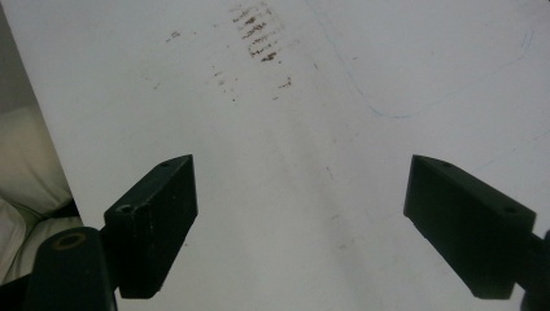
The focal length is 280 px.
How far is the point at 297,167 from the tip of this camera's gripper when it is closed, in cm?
15.5

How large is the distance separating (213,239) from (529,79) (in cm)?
33.3

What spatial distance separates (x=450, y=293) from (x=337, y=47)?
0.248m

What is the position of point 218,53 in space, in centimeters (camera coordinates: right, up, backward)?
(-5.7, 10.4, -28.8)

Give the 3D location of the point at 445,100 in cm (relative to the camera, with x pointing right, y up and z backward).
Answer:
(16.3, 5.2, -26.7)

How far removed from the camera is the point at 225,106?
280 mm

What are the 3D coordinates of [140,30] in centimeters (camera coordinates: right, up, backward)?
(-14.2, 13.3, -29.7)

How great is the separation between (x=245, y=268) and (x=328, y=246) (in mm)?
78

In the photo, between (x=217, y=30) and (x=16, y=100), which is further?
(x=16, y=100)

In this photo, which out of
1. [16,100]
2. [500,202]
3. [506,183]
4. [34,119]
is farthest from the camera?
[16,100]

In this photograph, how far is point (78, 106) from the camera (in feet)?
0.954

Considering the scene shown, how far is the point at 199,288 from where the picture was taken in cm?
25.8

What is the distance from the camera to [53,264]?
0.056m

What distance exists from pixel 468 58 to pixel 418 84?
0.056m

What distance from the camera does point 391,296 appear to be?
0.808 feet

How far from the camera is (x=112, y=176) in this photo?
27.8 centimetres

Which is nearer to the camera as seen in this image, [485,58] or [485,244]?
[485,244]

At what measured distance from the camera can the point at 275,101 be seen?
27.7 centimetres

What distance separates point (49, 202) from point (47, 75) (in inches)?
10.25

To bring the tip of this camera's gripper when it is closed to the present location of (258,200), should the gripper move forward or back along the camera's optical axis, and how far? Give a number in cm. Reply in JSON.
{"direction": "forward", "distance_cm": 15.3}

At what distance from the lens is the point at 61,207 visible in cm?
47.9

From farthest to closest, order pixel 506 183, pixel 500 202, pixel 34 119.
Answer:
pixel 34 119 > pixel 506 183 > pixel 500 202

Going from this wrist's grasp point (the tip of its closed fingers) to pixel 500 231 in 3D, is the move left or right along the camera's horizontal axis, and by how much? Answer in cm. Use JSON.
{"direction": "right", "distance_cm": 4.2}

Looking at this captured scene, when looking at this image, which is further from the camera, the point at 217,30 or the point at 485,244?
the point at 217,30

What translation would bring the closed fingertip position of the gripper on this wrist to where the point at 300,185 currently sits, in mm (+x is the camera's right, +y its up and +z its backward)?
(15, -22, -152)

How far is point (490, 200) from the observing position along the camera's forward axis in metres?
0.069

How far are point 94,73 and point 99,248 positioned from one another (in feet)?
0.976
